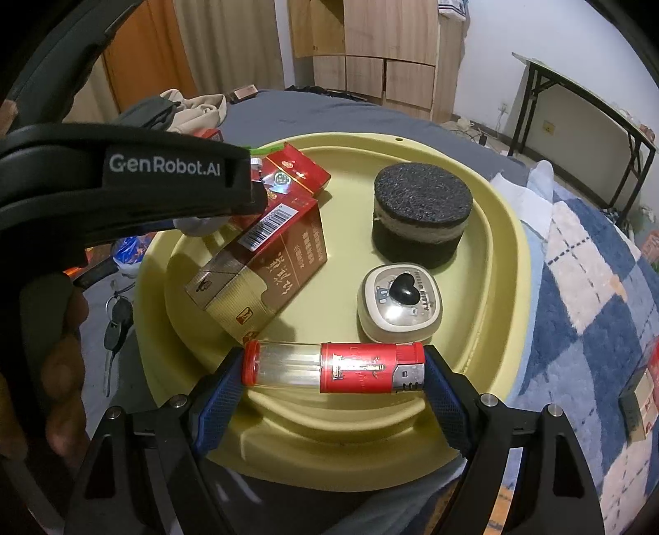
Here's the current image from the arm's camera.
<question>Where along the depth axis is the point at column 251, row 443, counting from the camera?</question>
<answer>The point at column 251, row 443 is at a depth of 3.6 in.</answer>
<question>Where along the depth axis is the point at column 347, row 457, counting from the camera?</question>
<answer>The point at column 347, row 457 is at a depth of 3.6 in.</answer>
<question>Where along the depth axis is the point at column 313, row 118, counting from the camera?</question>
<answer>The point at column 313, row 118 is at a depth of 12.8 in.</answer>
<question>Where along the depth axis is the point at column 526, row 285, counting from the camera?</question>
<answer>The point at column 526, row 285 is at a depth of 4.7 in.</answer>
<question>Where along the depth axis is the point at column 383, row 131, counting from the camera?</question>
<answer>The point at column 383, row 131 is at a depth of 11.2 in.</answer>
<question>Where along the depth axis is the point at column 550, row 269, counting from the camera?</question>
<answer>The point at column 550, row 269 is at a depth of 6.0 in.</answer>
